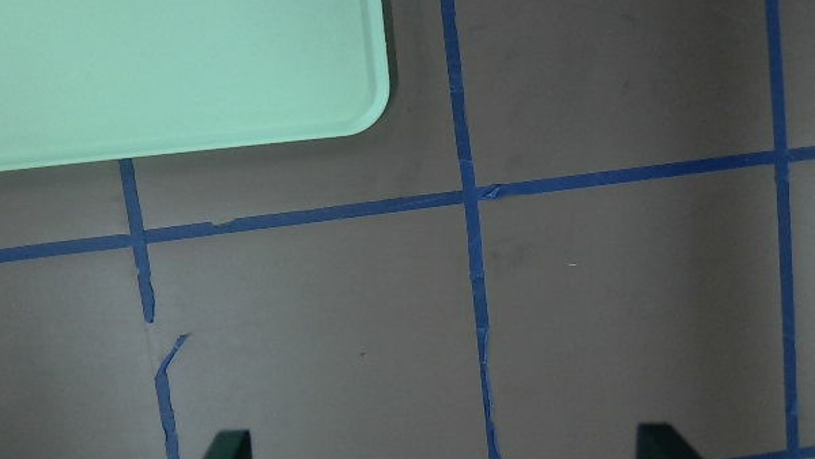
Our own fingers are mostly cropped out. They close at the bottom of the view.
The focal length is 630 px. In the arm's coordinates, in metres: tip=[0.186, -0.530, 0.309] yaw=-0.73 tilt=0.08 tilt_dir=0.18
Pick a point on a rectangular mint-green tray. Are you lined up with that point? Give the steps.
Rectangular mint-green tray: at (143, 21)
Where the gripper would land: (394, 273)
Error right in the image ≈ -0.172 m
Error up in the image ≈ 0.183 m
Image right, in the arm's axes = (cos(yaw), sin(yaw)) = (cos(-0.73), sin(-0.73)) = (0.745, -0.667)
Image up, in the arm's axes = (-sin(yaw), cos(yaw)) = (0.667, 0.745)
Move = error right × image right + error up × image up = -0.172 × (0.745, -0.667) + 0.183 × (0.667, 0.745) = (-0.006, 0.251) m
Target = tip + move = (0.186, -0.530) + (-0.006, 0.251) = (0.180, -0.279) m
Distance to move = √((-0.006)² + 0.251²) = 0.251 m
Lined up (within 0.02 m)? 0.251 ≥ 0.02, so no
